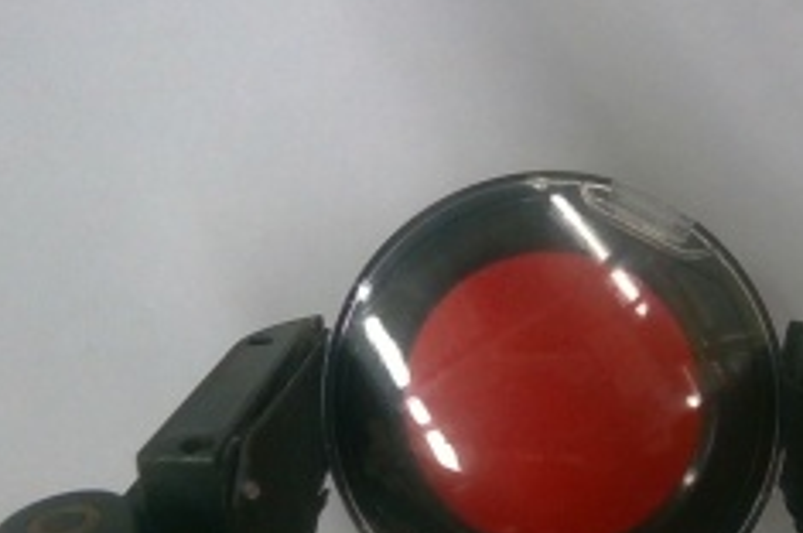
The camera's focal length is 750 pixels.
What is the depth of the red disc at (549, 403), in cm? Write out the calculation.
Physical span ≈ 3.3 cm
Edges: (408, 403), (698, 403)
Apparent span = 698 − 408 = 290 px
Depth = focal length × physical span ÷ apparent span = 750 × 3.3 ÷ 290 = 8.5 cm
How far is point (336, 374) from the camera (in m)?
0.086
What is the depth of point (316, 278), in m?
0.144
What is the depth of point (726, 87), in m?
0.155
